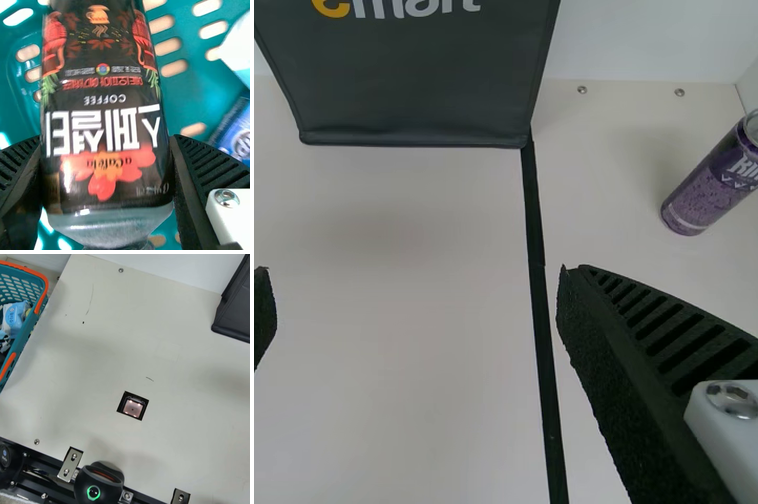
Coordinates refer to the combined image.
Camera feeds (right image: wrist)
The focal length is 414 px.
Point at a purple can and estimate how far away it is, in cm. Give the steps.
Position in the image: (720, 176)
Edge pixels: (710, 153), (746, 195)
Size in pixels = √((746 - 710)² + (195 - 153)²) = 55 px
True size ≈ 5.3 cm
Depth = focal length · true size / size in pixels = 414 · 5.3 / 55 = 39.9 cm
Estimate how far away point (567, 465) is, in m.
0.386
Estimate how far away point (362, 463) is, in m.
0.384
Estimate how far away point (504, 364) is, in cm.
42.4
